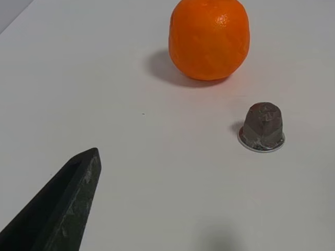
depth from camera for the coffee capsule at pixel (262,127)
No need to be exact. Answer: approx. 27cm
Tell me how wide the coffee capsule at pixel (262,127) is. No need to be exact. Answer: approx. 4cm
